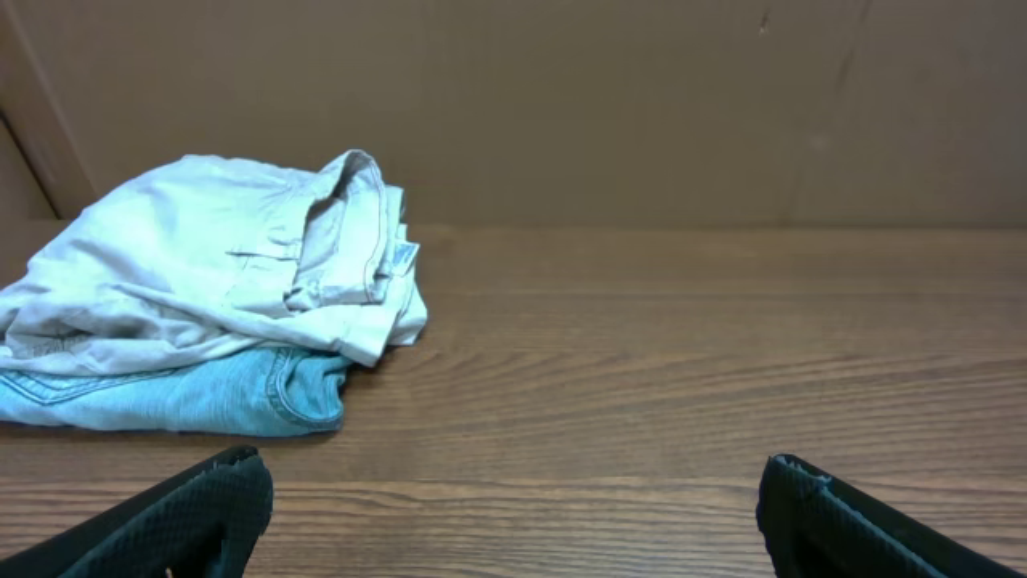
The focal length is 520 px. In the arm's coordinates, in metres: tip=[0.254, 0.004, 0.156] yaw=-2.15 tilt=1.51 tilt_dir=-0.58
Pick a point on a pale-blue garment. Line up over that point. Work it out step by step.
Pale-blue garment: pixel (262, 392)
Going straight down, the gripper lands: below the image
Offset right in the image ≈ -0.145 m
Offset up in the image ≈ 0.167 m
Image right, in the arm's axes = (cos(yaw), sin(yaw)) = (cos(-2.15), sin(-2.15)) = (-0.547, -0.837)
Image up, in the arm's axes = (-sin(yaw), cos(yaw)) = (0.837, -0.547)
Move = offset right · image right + offset up · image up = -0.145 · (-0.547, -0.837) + 0.167 · (0.837, -0.547) = (0.219, 0.030) m
Goal = tip + move = (0.254, 0.004) + (0.219, 0.030) = (0.473, 0.034) m
Length of the move = √(0.219² + 0.030²) = 0.221 m
Lined up to begin with (within 0.02 m)? 0.221 ≥ 0.02, so no
